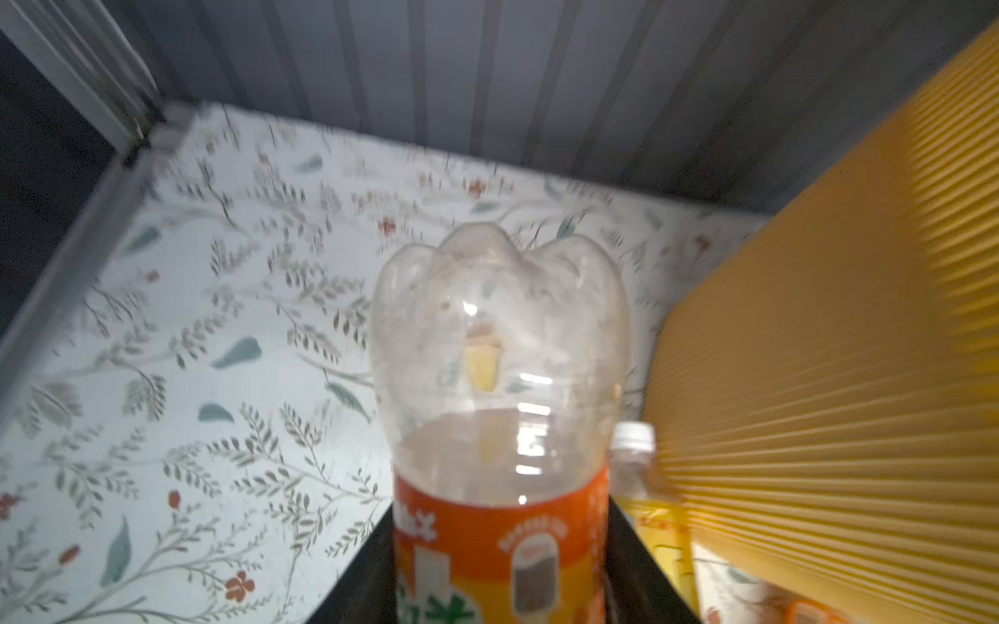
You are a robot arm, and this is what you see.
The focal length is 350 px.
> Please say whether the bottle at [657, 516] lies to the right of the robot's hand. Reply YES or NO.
YES
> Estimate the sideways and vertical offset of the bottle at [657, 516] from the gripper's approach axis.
8.9 cm to the right, 9.4 cm down
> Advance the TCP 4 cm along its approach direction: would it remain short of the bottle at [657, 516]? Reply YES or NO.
YES
